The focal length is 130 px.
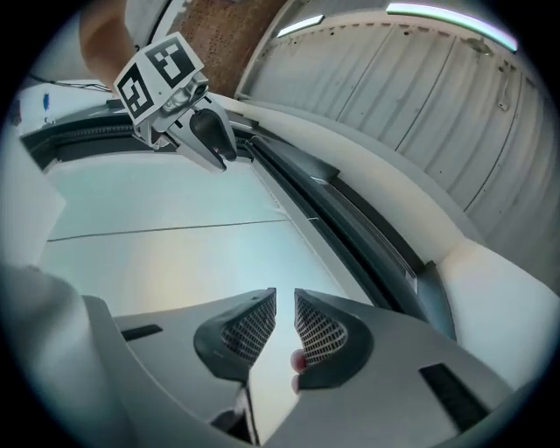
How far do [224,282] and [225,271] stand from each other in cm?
1.6

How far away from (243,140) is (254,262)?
1.477 ft

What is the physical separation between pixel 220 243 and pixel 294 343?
0.189 m

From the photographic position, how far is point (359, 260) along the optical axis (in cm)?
19.1

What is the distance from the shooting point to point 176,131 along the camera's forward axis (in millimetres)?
114

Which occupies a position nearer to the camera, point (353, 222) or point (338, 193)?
point (353, 222)

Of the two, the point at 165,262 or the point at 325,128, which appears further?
the point at 325,128

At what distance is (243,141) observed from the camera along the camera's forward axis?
437 mm

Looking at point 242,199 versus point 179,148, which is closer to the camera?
point 179,148

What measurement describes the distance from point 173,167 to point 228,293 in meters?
0.356

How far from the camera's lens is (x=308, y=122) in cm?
109.1

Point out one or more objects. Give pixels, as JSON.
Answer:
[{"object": "bar", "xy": [350, 210]}]

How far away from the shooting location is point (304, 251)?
0.927 ft

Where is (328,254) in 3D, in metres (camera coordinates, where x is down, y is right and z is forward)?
(0.060, 0.092, 0.254)

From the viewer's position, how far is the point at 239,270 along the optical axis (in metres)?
0.191

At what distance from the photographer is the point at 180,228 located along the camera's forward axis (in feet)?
0.627

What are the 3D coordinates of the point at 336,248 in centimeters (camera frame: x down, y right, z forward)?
(4.0, 9.0, 21.0)

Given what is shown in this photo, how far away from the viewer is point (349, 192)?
861mm
